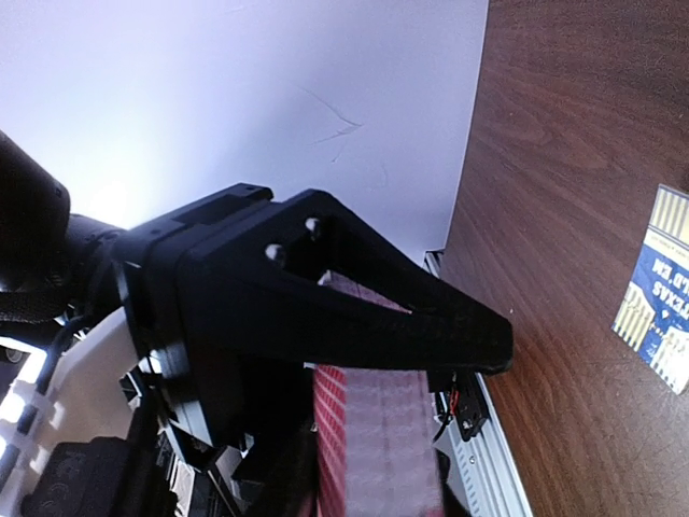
[request] distance camera the surface at (447, 28)
[centimeters] Leave out the unit.
[reply] 40.2
[request] distance camera the surface at (221, 172)
[centimeters] Leave out the unit.
[reply] 52.4
[request] distance camera the surface at (290, 72)
[centimeters] Leave out the unit.
[reply] 44.5
[request] distance camera the surface at (78, 163)
[centimeters] Leave out the unit.
[reply] 49.0
[request] distance camera the surface at (267, 292)
[centimeters] Leave out the unit.
[reply] 7.8
[request] distance camera the surface at (324, 158)
[centimeters] Leave out the unit.
[reply] 52.0
